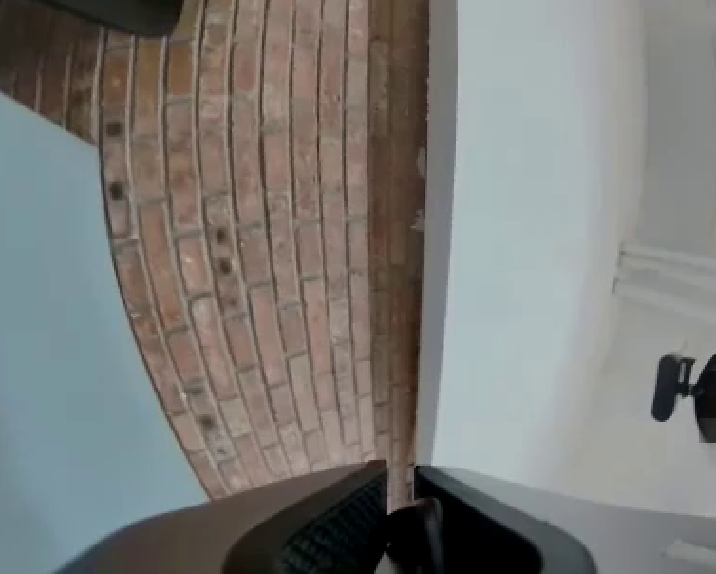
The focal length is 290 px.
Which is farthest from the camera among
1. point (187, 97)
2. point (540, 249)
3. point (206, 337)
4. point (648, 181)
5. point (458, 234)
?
point (648, 181)

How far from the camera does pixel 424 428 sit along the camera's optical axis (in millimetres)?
808

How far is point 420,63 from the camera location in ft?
2.023

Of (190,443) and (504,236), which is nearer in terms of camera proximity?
(190,443)

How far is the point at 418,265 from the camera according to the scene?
0.756m

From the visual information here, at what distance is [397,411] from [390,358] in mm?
208

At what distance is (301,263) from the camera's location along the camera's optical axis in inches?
24.27

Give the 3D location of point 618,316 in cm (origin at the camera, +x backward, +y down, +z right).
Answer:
(-131.1, 13.1, 155.7)

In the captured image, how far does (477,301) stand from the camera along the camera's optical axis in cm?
69.1

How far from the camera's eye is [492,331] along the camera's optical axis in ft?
2.465

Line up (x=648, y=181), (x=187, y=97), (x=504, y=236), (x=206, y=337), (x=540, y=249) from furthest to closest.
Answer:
(x=648, y=181)
(x=540, y=249)
(x=504, y=236)
(x=206, y=337)
(x=187, y=97)

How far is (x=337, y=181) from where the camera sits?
61.1cm

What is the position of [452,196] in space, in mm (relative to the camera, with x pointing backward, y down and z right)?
(-592, -199, 200)

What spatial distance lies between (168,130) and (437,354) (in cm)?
75.4

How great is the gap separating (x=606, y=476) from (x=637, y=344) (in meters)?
1.011

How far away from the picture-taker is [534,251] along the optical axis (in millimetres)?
760

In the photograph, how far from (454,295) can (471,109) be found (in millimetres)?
422

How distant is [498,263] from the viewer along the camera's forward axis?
2.277ft

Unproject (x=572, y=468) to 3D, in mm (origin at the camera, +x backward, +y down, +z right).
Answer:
(-1542, 1361, 1618)

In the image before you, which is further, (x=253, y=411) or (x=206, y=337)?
(x=253, y=411)

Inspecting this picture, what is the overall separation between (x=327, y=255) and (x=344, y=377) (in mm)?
320

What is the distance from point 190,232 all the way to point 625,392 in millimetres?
2241

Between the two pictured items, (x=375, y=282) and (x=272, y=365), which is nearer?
(x=272, y=365)
